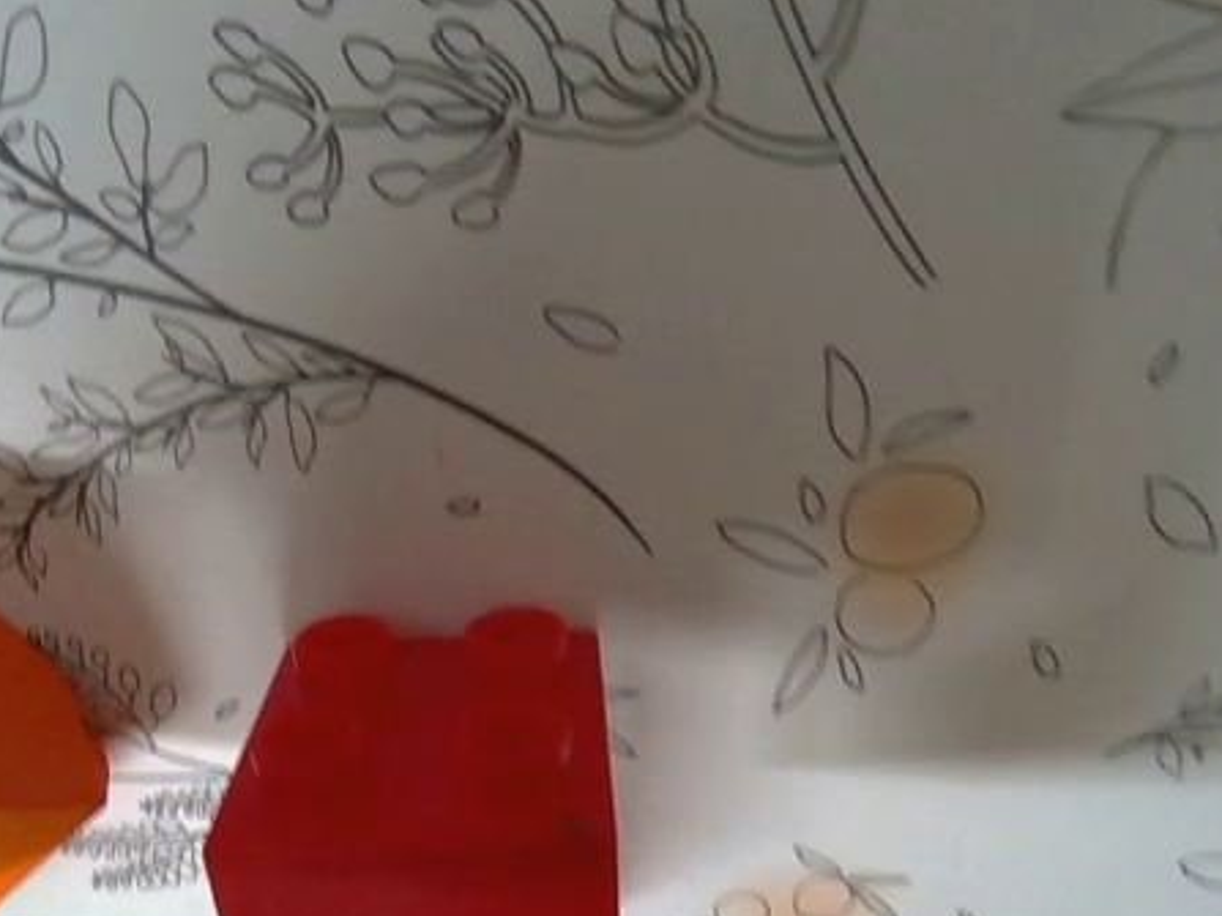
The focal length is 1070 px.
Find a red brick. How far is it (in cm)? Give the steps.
Location: (425, 890)
Edges: (215, 896), (617, 884)
Size in pixels = sqrt((617 - 215)**2 + (896 - 884)**2) = 402 px
True size ~ 3.0 cm
Depth = focal length * true size / size in pixels = 1070 * 3.0 / 402 = 8.0 cm
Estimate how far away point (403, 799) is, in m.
0.080
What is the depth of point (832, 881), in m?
0.119
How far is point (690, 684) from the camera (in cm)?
10.8
